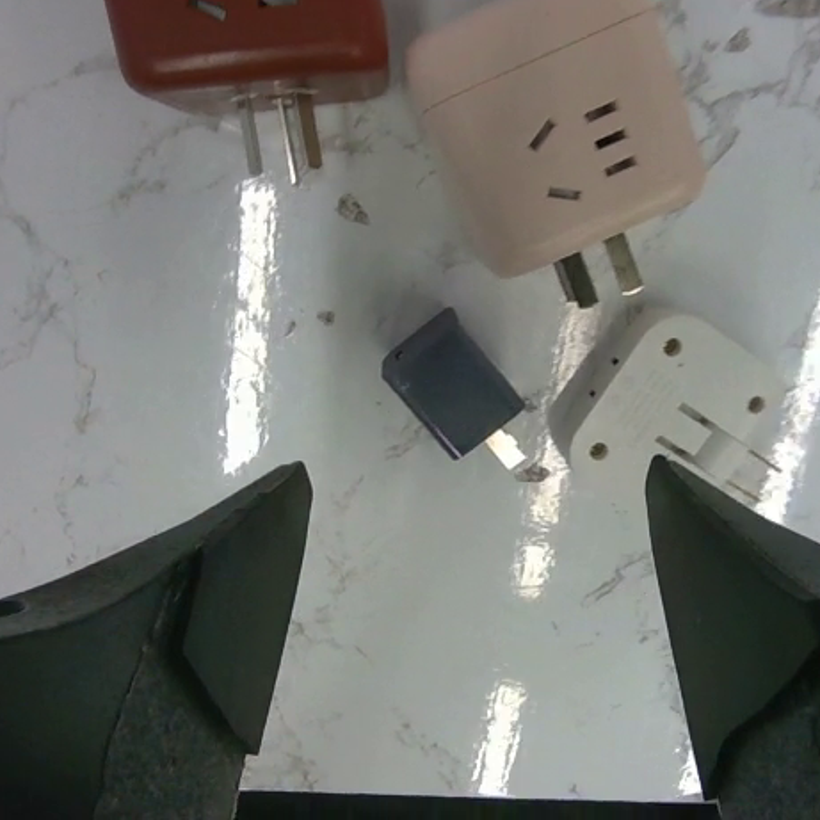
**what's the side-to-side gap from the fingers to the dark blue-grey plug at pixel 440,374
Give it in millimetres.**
left by 10

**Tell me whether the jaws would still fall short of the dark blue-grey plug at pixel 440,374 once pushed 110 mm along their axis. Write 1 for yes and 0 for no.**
0

